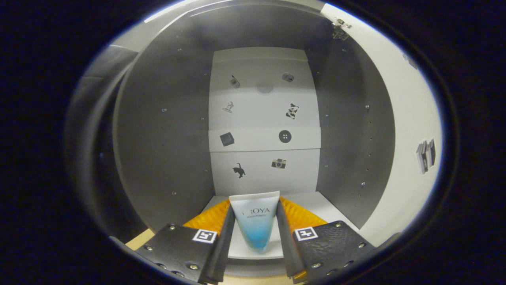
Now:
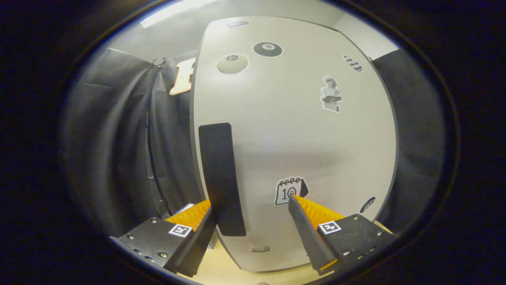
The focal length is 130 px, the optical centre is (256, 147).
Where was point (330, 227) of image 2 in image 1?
on the gripper
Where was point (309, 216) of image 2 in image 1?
moved
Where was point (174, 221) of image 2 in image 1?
on the gripper
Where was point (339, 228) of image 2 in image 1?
on the gripper
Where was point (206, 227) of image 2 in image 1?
on the gripper
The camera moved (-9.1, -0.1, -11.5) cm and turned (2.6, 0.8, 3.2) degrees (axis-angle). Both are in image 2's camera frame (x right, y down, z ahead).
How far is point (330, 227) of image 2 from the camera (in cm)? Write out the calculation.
Match in image 1: it moves with the camera, so can't triangulate
Depth by eye ≈ 6.7 cm
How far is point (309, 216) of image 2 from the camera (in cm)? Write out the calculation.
Match in image 1: it moved, so can't triangulate
Depth by eye ≈ 9.8 cm
